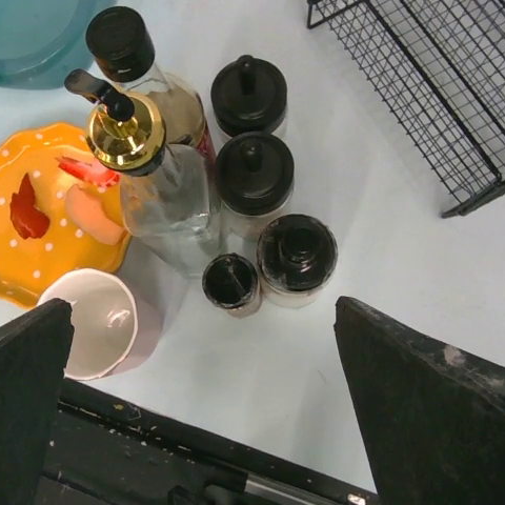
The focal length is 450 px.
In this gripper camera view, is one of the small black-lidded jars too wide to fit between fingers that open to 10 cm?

No.

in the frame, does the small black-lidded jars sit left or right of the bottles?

Right.

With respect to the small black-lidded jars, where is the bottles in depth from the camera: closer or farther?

Closer.

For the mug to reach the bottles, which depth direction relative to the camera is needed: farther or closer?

Closer.

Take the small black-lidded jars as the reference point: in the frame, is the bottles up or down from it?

Up.

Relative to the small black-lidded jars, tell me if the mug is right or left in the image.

Left.

